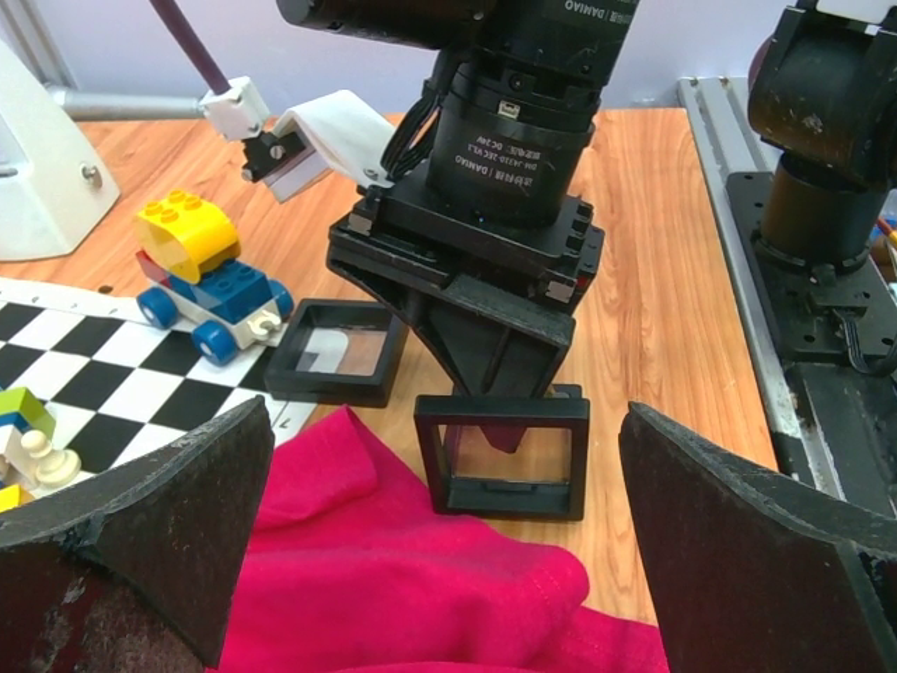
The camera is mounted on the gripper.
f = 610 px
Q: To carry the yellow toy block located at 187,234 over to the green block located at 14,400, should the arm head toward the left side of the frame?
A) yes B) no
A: A)
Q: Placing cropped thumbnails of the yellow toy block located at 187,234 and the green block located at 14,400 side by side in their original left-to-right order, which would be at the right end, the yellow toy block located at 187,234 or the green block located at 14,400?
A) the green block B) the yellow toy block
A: B)
